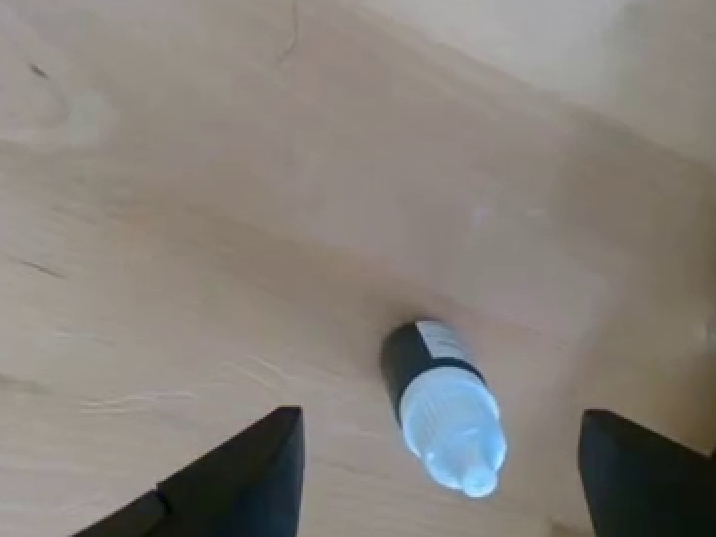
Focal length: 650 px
What's the depth to the small bottle seen at 442,405? No need to be exact.
12 cm

From this photo, how wide is the small bottle seen at 442,405? No need to be exact.
2 cm

